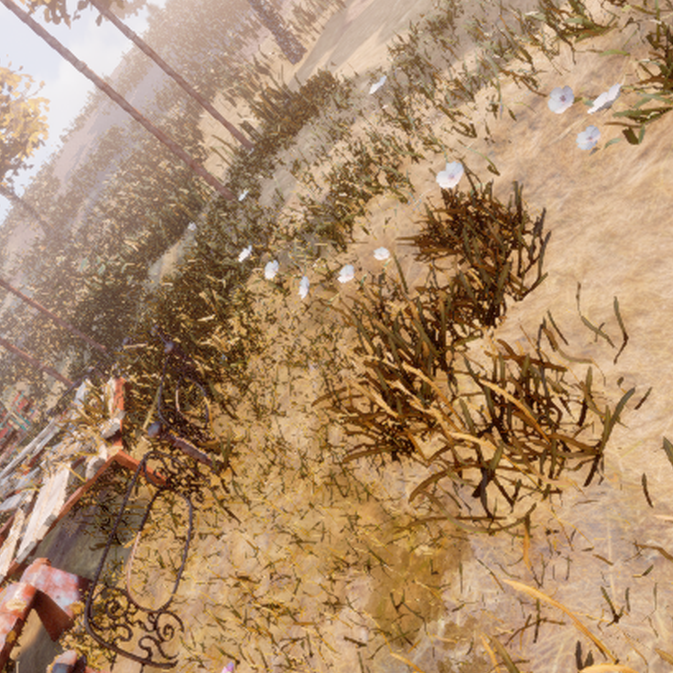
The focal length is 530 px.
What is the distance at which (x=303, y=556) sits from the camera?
11.0 ft

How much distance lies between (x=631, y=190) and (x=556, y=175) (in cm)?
96

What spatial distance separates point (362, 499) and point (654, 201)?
8.11 feet

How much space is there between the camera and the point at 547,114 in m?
4.35

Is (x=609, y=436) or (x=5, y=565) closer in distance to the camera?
(x=609, y=436)

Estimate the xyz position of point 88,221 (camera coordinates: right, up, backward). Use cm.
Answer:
(-1713, 801, -3597)

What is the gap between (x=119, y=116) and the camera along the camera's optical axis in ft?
171

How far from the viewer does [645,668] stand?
1.74 meters

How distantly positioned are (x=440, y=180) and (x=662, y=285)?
7.41 ft

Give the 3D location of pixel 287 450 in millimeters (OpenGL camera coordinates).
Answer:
(-403, -918, -4345)

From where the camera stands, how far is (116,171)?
40137 mm

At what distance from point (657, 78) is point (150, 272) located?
1463 centimetres

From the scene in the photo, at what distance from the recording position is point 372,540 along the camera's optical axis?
9.83 feet

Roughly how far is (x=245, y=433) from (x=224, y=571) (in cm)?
132

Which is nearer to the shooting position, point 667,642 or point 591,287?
point 667,642

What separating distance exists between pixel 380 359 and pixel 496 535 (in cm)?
139

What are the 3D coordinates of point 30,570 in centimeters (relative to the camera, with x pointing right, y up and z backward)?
(-309, -235, -543)

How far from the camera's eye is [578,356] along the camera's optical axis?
279cm

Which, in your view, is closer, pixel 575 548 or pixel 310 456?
pixel 575 548

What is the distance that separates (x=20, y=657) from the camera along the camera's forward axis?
5.91m

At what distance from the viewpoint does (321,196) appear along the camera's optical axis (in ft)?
25.2

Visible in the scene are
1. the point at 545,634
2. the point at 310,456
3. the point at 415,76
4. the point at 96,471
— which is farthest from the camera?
the point at 415,76

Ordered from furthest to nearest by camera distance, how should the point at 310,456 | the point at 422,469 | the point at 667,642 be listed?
the point at 310,456 → the point at 422,469 → the point at 667,642
